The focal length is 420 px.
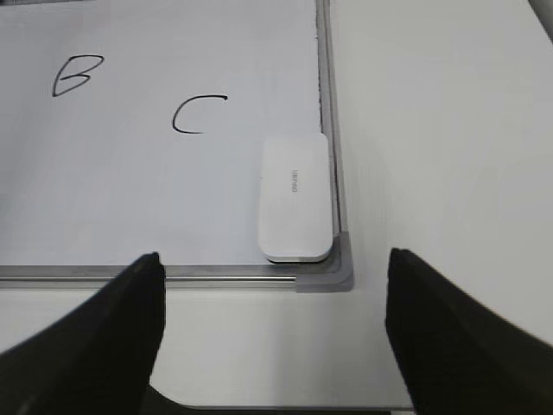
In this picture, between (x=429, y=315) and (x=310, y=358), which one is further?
(x=310, y=358)

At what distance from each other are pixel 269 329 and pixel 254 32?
0.383 metres

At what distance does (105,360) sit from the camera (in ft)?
0.271

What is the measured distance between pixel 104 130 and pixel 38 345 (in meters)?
0.430

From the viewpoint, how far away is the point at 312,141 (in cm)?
40.1

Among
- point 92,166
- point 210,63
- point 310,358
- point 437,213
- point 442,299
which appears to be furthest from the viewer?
point 210,63

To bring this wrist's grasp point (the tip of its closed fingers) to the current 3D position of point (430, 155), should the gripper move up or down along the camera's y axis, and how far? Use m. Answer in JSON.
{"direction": "up", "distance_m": 0.061}

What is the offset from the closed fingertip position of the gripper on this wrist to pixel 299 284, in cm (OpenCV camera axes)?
(1.8, 4.9, 21.9)

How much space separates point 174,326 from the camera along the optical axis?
34.0cm

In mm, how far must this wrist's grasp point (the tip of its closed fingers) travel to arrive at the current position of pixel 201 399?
231

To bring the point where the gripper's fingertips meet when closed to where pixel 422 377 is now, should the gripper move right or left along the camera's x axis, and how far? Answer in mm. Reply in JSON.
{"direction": "right", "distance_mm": 34}

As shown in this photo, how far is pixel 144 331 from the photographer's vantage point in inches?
4.08

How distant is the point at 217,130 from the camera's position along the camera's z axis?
454mm

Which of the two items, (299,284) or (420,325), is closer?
(420,325)

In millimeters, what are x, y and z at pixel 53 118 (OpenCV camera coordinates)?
(-257, -84, 488)

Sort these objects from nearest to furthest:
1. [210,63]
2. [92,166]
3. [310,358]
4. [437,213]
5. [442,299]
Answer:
[442,299], [310,358], [437,213], [92,166], [210,63]

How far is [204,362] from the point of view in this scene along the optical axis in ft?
1.058

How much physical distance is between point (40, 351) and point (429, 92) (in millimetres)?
464

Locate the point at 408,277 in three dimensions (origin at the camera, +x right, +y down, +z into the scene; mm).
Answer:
(31, 20, 102)

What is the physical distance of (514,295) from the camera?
1.089ft

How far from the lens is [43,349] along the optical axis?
0.074m

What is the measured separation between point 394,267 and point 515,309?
27.0cm

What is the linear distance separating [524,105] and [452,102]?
0.232 ft

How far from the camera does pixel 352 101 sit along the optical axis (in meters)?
0.469

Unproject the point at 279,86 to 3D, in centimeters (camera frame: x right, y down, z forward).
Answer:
(0.1, -12.1, 48.6)

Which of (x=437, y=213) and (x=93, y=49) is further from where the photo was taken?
(x=93, y=49)

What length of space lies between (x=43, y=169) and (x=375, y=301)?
0.355 m
